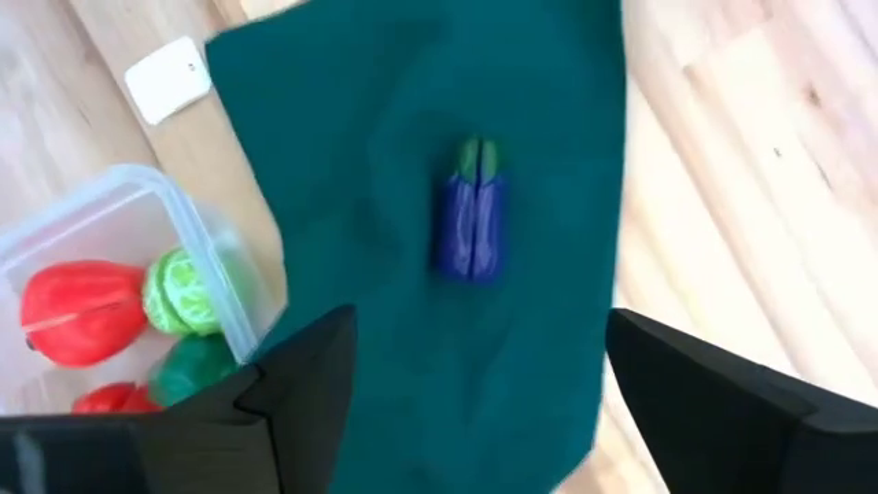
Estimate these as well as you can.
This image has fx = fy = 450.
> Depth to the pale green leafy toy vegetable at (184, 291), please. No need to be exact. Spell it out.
Twenty-three centimetres
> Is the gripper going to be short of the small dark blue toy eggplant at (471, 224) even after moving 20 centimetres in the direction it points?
No
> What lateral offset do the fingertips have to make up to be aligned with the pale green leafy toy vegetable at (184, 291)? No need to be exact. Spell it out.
Left fourteen centimetres
